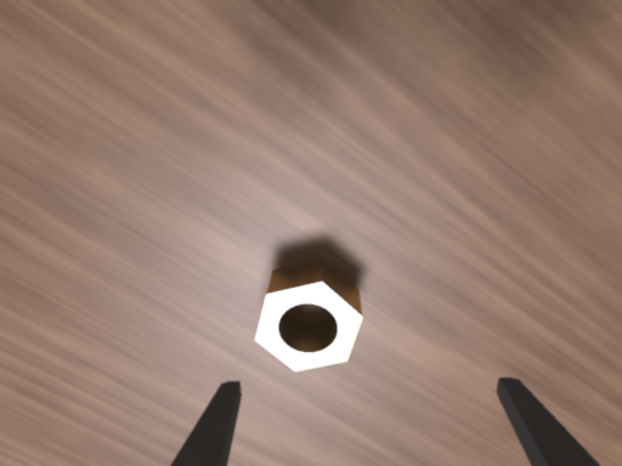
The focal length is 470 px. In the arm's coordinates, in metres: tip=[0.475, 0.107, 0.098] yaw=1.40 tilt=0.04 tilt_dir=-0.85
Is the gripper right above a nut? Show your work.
Nut: pixel (303, 336)
Where the gripper would land: (352, 236)
Offset right in the image ≈ -0.022 m
Offset up in the image ≈ -0.042 m
Image right, in the arm's axes = (cos(yaw), sin(yaw)) = (cos(1.40), sin(1.40)) = (0.170, 0.985)
Image up, in the arm's axes = (-sin(yaw), cos(yaw)) = (-0.985, 0.170)
Move = offset right × image right + offset up × image up = -0.022 × (0.170, 0.985) + (-0.042) × (-0.985, 0.170) = (0.038, -0.029) m
Target = tip + move = (0.475, 0.107) + (0.038, -0.029) = (0.513, 0.078) m
Length of the move = √(0.038² + (-0.029)²) = 0.048 m
Lined up (within 0.02 m)? 0.048 ≥ 0.02, so no
